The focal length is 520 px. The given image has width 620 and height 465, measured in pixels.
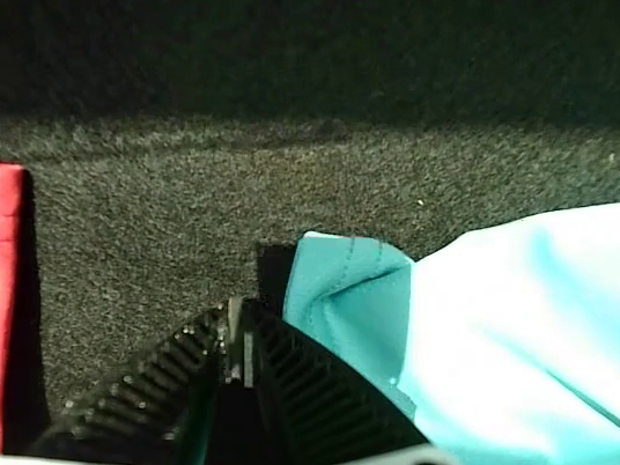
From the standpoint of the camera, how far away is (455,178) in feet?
0.449

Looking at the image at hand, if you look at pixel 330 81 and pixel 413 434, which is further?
pixel 330 81

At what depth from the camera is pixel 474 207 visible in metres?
0.139

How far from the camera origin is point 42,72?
0.129 metres

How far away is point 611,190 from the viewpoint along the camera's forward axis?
13.9 centimetres

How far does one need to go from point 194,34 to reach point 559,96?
0.090 metres

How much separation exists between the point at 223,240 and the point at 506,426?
9.8cm

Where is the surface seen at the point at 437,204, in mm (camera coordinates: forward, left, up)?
(138, -33, 7)

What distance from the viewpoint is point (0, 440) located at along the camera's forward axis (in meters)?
0.149

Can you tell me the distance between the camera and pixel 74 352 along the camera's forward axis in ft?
0.483

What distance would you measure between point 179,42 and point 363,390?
3.59 inches

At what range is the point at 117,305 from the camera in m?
0.144

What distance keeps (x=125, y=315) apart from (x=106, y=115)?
5.4 centimetres

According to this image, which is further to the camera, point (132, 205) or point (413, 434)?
point (132, 205)

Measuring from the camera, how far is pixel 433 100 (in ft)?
0.433

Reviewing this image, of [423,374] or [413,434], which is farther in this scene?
[423,374]

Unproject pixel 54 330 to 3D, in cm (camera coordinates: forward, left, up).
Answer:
(14.6, 7.2, -2.7)

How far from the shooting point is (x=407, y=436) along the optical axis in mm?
84

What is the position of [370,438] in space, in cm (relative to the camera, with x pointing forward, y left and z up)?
(8.4, -1.0, -3.3)

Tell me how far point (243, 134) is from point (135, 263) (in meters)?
0.046

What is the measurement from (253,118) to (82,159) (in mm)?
46
